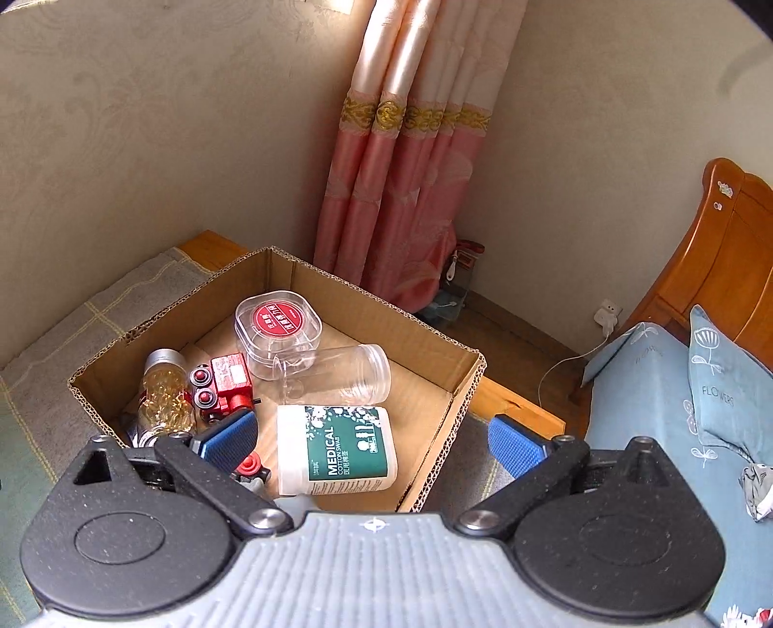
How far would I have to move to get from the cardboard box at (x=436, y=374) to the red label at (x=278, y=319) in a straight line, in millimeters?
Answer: 163 mm.
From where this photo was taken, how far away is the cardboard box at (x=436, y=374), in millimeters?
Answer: 358 mm.
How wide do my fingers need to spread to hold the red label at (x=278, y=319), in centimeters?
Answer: 4.6 cm.
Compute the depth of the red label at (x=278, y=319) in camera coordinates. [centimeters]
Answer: 31.7 cm.
